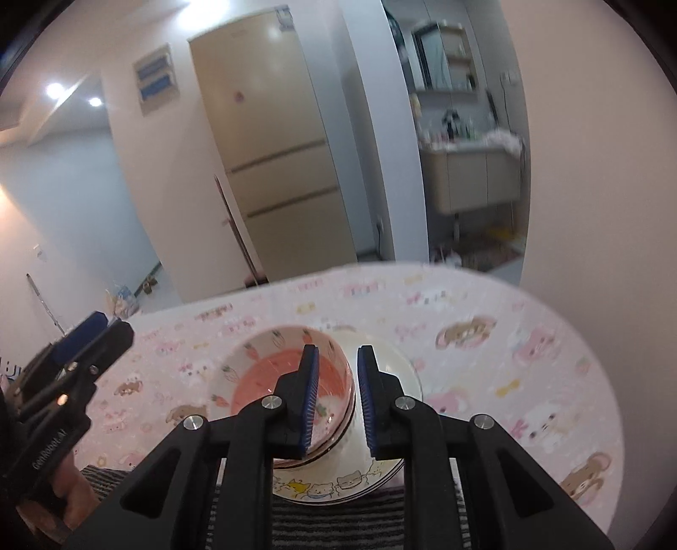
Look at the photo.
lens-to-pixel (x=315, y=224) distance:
1.30 m
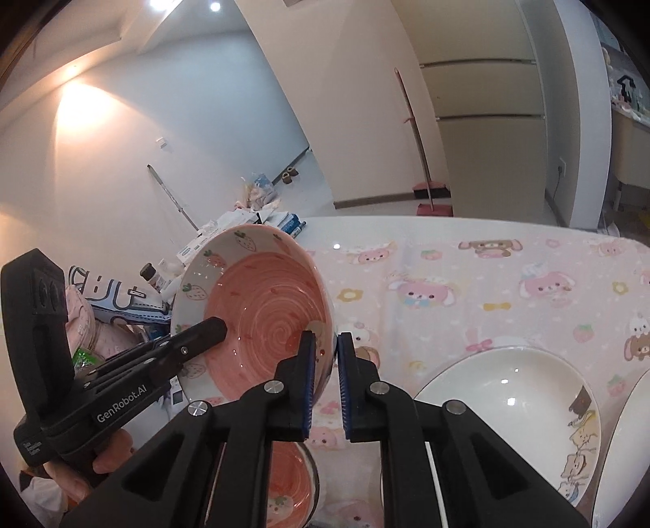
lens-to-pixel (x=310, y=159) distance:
3.30 m
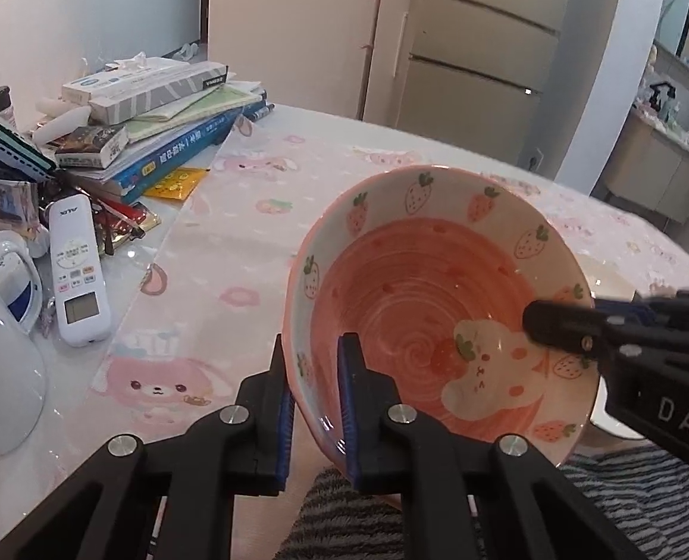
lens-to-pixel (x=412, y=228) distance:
0.15 m
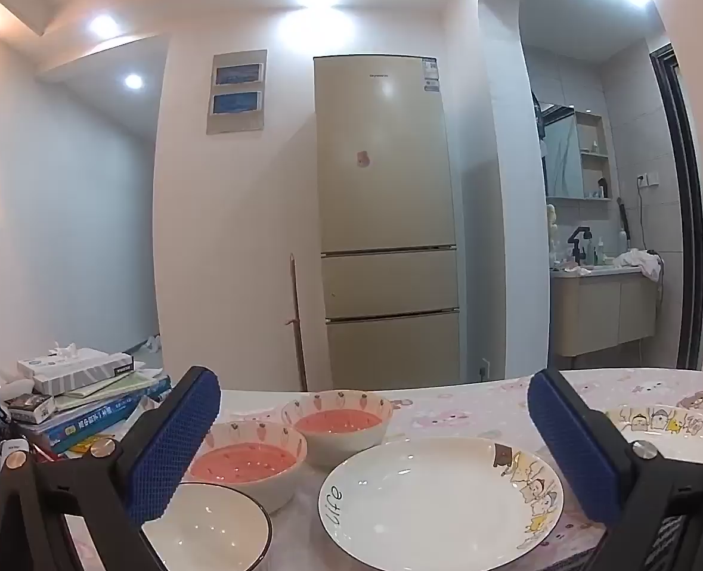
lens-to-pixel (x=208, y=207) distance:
1.76 m
